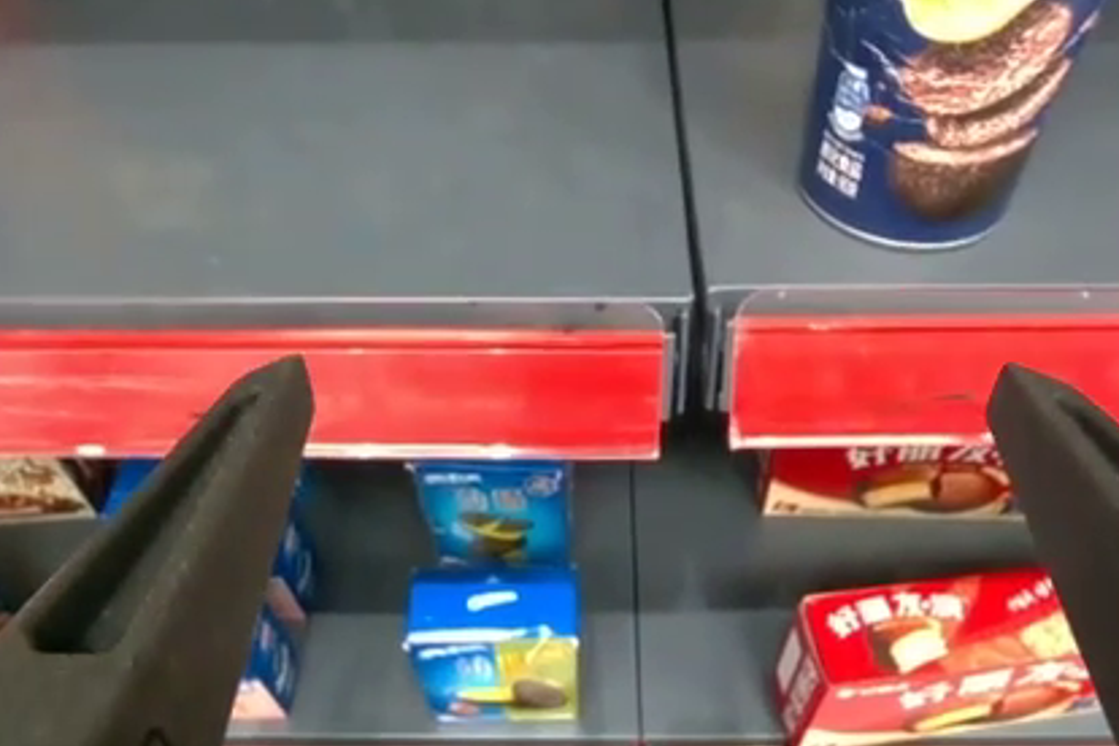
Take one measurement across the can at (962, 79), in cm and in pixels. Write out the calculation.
Physical size ≈ 6.4 cm
Endpoints: (819, 57), (1056, 94)
Size in pixels = √((1056 - 819)² + (94 - 57)²) = 240 px
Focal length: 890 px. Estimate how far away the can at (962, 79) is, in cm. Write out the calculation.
Depth = focal length · physical size / size in pixels = 890 · 6.4 / 240 = 23.7 cm
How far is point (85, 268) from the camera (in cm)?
27.0
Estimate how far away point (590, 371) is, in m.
0.268
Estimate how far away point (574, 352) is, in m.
0.265
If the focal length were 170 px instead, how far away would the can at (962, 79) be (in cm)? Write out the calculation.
Depth = focal length · physical size / size in pixels = 170 · 6.4 / 240 = 4.5 cm
